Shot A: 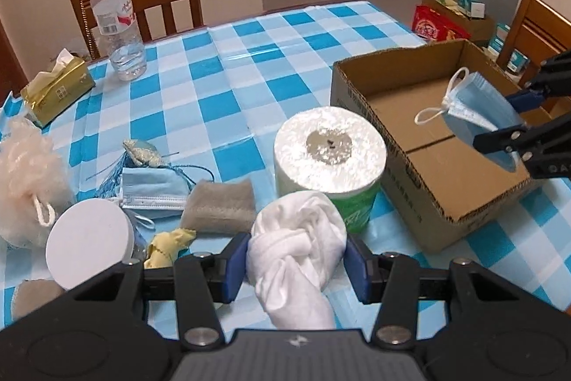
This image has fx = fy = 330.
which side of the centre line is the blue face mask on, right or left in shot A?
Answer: right
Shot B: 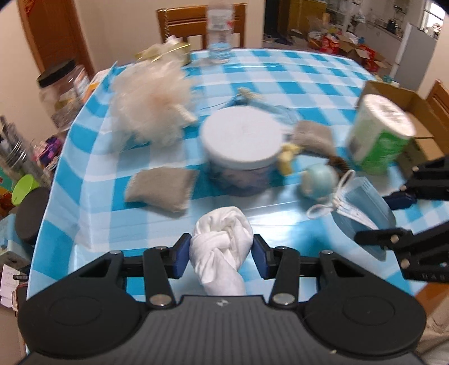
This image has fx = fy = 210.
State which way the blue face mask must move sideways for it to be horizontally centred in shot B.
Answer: left
